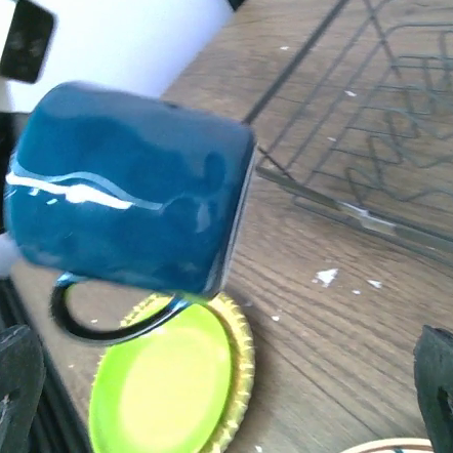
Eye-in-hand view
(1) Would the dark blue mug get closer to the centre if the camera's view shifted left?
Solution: yes
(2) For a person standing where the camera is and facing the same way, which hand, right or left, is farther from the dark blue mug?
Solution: right
